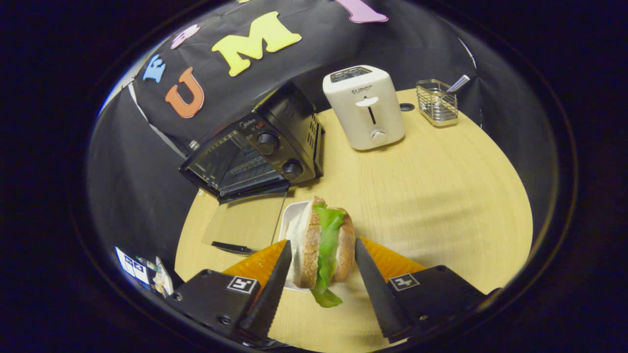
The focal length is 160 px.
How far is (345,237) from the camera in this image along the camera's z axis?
13.2 centimetres

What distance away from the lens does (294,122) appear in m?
0.27

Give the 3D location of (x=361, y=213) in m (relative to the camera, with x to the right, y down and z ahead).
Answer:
(0.069, 0.058, 0.227)

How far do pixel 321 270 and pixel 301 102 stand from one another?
0.37 m

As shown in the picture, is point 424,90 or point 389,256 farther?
point 424,90

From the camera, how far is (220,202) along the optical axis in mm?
391

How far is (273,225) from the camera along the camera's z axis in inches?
11.50

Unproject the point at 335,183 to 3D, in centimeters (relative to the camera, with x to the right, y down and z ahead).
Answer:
(3.6, 0.8, 28.8)

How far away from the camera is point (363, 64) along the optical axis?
388 millimetres

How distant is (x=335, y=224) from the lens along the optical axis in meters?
0.13

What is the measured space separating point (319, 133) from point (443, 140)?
11.04 inches

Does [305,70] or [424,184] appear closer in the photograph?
[424,184]

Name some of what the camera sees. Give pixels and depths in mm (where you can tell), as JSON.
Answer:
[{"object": "electric oven", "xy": [255, 152]}, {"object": "toaster", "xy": [366, 108], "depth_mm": 214}, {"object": "small white dish", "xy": [288, 216]}, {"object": "sandwich", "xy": [321, 244], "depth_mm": 121}, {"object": "wire caddy", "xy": [437, 103]}, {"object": "handle", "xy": [233, 248], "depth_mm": 243}]

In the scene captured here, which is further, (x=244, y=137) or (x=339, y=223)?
(x=244, y=137)

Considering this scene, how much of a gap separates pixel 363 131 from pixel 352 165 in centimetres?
7.7

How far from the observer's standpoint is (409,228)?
0.577 ft

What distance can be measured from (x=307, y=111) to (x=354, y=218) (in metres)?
0.29

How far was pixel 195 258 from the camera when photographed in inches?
14.21
